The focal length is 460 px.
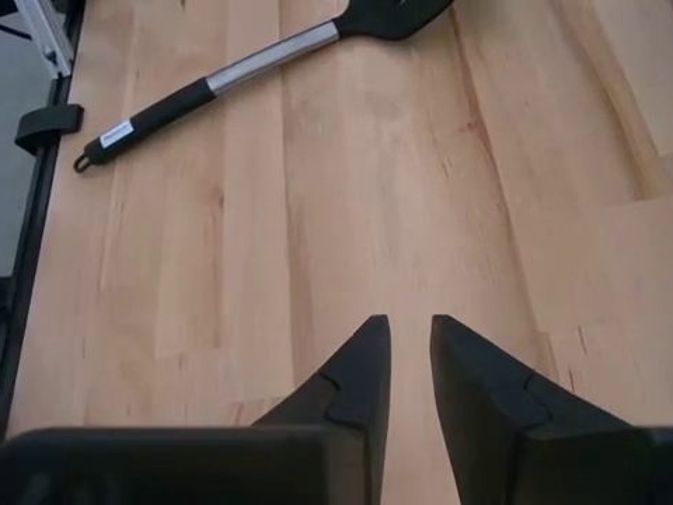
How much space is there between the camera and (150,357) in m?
0.295

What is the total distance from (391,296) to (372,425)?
208 mm

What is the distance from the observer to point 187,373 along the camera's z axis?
0.284 metres

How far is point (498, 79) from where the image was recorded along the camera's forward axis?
30.0 centimetres

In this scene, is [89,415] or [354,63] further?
[354,63]

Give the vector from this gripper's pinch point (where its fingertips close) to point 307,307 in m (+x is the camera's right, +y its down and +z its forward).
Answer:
(-0.036, 0.015, 0.170)

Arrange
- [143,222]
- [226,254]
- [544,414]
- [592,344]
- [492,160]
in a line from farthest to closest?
[143,222]
[226,254]
[492,160]
[592,344]
[544,414]

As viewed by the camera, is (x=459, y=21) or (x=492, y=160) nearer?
(x=492, y=160)

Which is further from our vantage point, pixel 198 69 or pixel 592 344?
pixel 198 69

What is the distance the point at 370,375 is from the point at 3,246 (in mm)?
395

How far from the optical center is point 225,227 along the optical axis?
316 mm

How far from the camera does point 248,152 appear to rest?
335 millimetres

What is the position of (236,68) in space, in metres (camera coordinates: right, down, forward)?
(-0.075, -0.139, 0.349)

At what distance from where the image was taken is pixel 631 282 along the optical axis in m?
0.232

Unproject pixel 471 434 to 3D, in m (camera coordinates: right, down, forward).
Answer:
(0.023, 0.031, 0.075)

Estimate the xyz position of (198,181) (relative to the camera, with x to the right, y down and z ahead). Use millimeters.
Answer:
(-99, -51, 337)

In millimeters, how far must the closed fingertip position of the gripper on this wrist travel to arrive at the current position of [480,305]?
155

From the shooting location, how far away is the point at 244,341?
28.1 cm

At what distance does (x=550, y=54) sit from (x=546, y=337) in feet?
0.634

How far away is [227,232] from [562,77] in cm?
24.5

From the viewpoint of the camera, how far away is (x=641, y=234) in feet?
0.784

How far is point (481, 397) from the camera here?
0.070 meters

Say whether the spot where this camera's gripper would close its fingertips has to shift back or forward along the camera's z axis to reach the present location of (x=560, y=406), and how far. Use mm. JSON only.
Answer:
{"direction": "back", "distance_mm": 47}

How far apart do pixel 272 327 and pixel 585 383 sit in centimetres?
17.6

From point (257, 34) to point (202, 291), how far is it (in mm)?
219

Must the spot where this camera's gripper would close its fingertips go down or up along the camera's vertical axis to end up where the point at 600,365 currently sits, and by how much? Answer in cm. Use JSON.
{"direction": "down", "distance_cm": 3.9}

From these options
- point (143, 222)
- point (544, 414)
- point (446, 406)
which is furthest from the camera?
point (143, 222)
